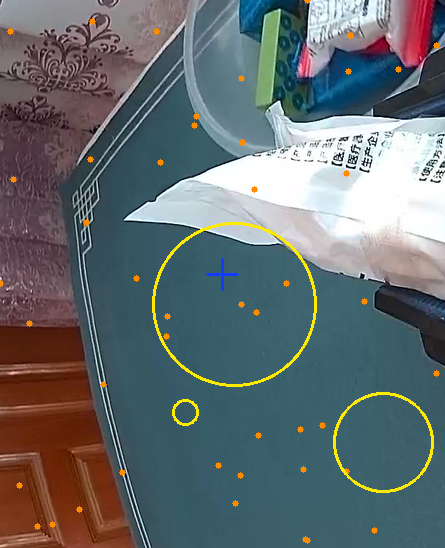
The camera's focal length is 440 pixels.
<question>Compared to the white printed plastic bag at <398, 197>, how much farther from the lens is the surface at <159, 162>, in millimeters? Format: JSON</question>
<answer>{"answer_mm": 287}</answer>
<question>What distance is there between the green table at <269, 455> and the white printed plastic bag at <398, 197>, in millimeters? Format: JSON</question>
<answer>{"answer_mm": 232}</answer>
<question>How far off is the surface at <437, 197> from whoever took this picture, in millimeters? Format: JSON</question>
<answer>{"answer_mm": 75}</answer>
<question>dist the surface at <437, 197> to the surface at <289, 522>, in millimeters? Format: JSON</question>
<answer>{"answer_mm": 257}</answer>
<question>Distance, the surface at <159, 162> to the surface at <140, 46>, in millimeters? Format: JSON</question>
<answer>{"answer_mm": 123}</answer>
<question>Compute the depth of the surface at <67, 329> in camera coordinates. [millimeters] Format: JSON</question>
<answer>{"answer_mm": 859}</answer>
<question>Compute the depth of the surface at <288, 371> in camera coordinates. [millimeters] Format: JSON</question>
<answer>{"answer_mm": 258}</answer>
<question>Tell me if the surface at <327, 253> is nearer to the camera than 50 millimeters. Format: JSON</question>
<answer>{"answer": false}</answer>
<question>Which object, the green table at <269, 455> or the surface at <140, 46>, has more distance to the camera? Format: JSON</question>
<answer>{"answer": "surface at <140, 46>"}</answer>
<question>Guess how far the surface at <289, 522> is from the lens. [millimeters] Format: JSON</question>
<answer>{"answer_mm": 257}</answer>
